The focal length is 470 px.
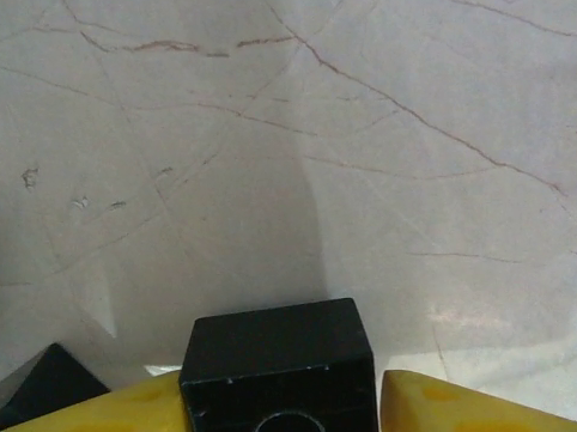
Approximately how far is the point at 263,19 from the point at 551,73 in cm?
5.2

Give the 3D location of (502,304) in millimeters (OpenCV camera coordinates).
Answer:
(46, 19, 100)

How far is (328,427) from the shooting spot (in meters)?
0.08

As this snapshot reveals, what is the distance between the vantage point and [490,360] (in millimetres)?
105

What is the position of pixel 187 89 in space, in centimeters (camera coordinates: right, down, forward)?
(-1.8, -2.2, 8.3)

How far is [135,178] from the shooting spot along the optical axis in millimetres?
88

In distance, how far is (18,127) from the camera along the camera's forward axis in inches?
3.31

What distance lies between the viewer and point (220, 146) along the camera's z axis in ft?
0.28

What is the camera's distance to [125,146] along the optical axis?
0.09 metres

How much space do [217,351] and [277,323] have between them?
0.043 feet

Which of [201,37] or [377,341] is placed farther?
[377,341]

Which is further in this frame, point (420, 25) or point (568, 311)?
point (568, 311)

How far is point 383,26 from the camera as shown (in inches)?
3.18

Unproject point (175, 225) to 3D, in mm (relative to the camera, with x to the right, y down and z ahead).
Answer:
(-22, 2, 91)

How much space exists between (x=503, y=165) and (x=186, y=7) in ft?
0.21

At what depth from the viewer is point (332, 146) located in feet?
0.29

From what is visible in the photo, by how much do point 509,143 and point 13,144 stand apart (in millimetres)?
92

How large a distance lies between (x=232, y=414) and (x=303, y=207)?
39mm

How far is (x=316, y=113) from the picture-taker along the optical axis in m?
0.09
